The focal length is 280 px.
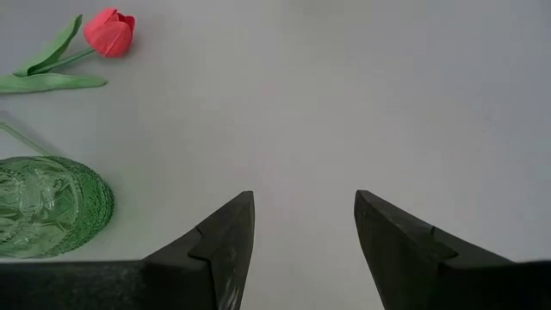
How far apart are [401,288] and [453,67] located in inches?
10.83

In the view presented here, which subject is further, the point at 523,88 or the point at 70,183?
the point at 523,88

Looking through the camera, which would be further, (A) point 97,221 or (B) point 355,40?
(B) point 355,40

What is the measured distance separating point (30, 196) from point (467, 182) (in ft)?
1.10

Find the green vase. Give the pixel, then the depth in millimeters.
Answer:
(47, 201), 178 millimeters

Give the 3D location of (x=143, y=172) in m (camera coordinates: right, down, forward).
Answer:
(-0.125, 0.015, 0.259)

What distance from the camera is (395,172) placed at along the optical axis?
0.26 metres

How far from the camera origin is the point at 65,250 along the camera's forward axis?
195mm

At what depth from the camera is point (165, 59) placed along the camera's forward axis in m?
0.28

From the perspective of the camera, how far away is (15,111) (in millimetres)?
271

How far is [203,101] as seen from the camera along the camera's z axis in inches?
10.68

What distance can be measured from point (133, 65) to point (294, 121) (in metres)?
0.17

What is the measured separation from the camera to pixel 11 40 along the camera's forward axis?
0.937ft

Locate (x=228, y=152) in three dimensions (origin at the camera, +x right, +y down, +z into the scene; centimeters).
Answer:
(-4.7, -0.3, 26.2)

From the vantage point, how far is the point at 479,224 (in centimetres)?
24.8

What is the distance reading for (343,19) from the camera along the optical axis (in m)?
0.29

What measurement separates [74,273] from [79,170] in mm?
212
